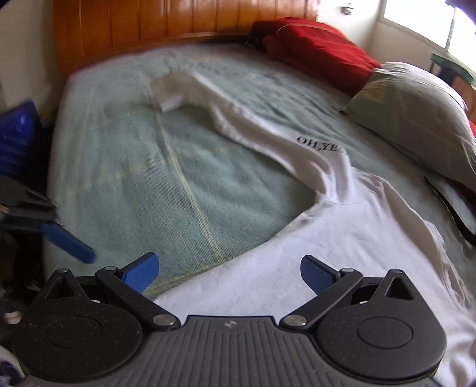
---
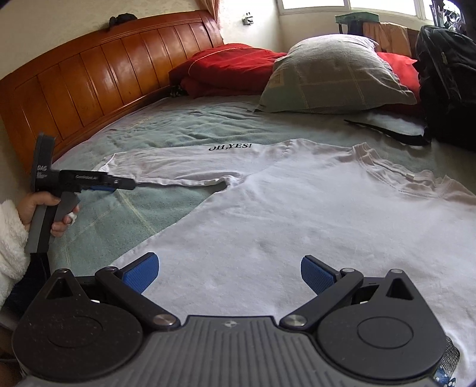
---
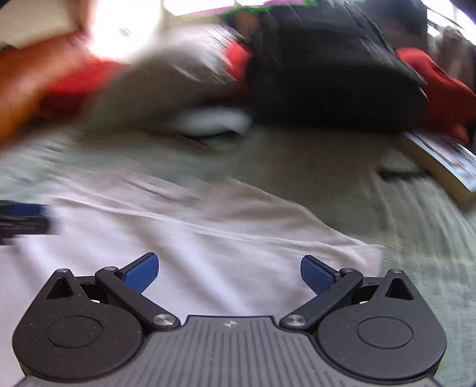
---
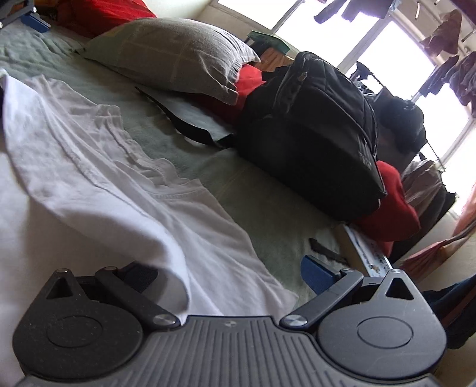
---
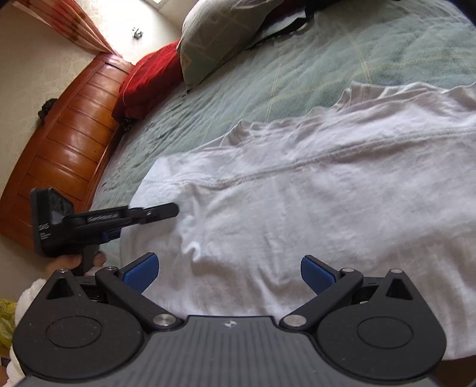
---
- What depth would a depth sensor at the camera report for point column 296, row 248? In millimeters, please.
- 185 mm
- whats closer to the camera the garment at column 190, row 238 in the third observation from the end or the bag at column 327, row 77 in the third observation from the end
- the garment
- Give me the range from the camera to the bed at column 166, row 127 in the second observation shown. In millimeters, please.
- 635 mm
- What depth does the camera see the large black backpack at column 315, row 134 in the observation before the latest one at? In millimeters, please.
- 326 mm
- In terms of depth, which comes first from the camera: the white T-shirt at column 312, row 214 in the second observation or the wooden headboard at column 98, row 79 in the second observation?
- the white T-shirt
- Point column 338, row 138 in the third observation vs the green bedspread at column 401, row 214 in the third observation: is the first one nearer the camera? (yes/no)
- no
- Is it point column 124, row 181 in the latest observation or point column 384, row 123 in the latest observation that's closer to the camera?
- point column 384, row 123 in the latest observation
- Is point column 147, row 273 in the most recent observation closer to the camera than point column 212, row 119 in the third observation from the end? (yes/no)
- yes
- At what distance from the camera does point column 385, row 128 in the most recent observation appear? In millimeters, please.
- 161 mm
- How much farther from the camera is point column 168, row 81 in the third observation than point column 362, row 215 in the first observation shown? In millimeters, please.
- 148 mm
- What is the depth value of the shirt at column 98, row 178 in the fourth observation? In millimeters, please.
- 178 mm
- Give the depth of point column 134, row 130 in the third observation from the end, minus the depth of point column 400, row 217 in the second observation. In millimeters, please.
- 231 mm
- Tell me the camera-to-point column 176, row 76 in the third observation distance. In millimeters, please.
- 405 mm
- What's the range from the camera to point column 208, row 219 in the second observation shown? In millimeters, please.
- 281 mm
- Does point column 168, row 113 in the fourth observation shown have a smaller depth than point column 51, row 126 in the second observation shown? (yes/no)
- yes
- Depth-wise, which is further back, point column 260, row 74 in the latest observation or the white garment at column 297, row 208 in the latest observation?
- point column 260, row 74 in the latest observation
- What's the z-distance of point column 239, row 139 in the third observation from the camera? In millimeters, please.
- 349 mm
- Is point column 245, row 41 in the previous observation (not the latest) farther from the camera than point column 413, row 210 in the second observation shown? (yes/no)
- yes
